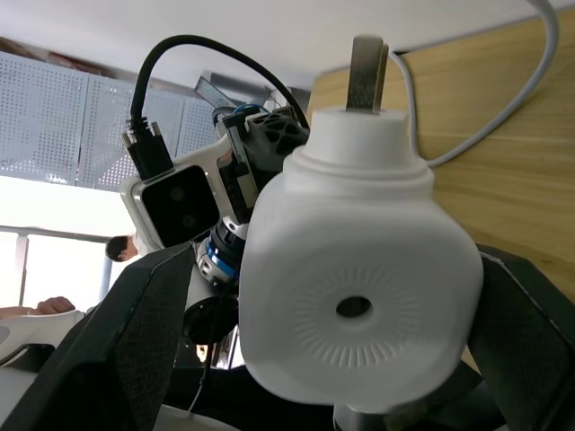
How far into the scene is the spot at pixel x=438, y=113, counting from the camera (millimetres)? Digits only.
390

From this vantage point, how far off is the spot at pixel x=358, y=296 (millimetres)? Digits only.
85

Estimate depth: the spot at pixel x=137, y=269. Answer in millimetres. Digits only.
79

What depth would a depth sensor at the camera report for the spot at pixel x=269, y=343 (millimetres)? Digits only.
87

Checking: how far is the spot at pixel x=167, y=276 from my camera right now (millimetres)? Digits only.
83

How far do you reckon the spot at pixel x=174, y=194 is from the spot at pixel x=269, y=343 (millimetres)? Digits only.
136

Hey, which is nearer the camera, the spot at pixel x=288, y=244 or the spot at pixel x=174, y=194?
spot at pixel x=288, y=244

